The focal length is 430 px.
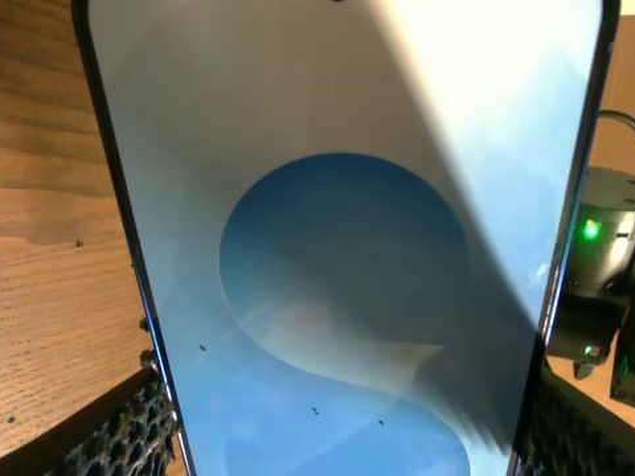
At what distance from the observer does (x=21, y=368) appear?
19.2cm

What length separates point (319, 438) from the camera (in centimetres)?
9.0

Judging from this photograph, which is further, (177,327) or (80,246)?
(80,246)

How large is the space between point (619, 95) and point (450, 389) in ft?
3.06

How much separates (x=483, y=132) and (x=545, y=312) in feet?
0.11

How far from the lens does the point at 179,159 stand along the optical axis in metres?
0.07

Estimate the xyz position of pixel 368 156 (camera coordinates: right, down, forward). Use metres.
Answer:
(0.008, -0.013, 0.066)

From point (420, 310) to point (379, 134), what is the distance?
0.103 ft

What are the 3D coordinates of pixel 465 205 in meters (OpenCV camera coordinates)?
(0.024, -0.005, 0.067)

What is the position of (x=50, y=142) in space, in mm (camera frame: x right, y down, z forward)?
(-107, -39, 180)

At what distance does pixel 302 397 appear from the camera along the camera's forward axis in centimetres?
8.6

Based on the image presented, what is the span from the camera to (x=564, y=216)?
6.6 cm

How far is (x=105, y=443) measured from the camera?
7.0 centimetres

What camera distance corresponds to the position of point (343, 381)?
0.08 metres

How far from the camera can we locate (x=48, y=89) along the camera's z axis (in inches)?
6.89

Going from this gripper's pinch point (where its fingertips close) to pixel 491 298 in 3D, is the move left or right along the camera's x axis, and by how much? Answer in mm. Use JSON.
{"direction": "right", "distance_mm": 24}

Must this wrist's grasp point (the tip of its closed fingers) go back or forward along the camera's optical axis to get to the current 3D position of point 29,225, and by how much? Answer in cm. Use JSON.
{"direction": "forward", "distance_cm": 8.6}

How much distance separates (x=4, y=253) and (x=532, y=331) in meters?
0.19

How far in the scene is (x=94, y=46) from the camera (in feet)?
0.21

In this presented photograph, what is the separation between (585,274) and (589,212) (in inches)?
1.51

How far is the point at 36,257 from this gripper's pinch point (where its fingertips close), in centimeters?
15.5

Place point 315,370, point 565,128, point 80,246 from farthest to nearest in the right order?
point 80,246, point 315,370, point 565,128

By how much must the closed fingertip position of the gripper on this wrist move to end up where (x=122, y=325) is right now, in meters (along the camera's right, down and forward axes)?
(-0.106, 0.011, 0.133)

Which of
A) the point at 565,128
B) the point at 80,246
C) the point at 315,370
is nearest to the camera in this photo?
the point at 565,128

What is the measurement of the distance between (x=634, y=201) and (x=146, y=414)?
23.7 cm

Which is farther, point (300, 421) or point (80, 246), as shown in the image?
point (80, 246)

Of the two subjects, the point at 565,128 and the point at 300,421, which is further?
the point at 300,421
